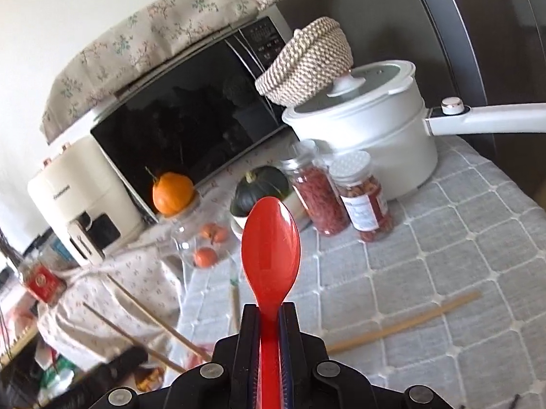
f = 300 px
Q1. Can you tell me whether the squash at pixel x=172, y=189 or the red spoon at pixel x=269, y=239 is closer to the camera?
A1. the red spoon

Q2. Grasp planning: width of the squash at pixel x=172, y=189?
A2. approximately 0.078 m

